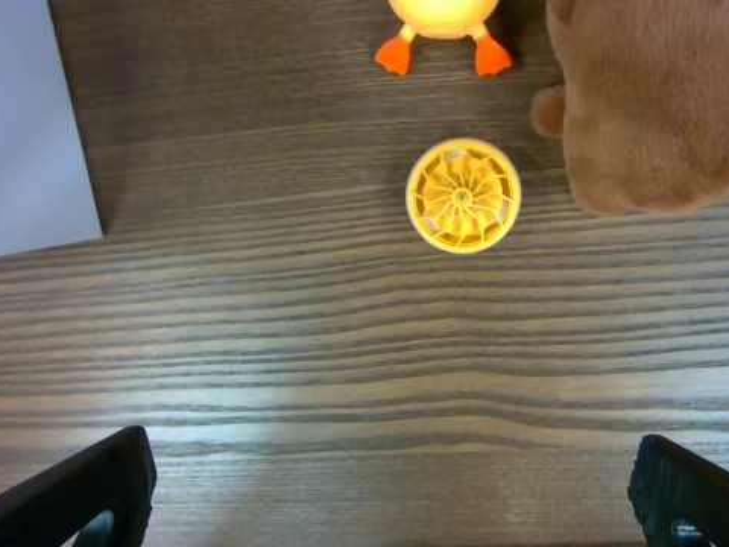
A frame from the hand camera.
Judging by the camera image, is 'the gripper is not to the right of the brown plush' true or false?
true
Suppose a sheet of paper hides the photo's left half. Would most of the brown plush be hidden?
no
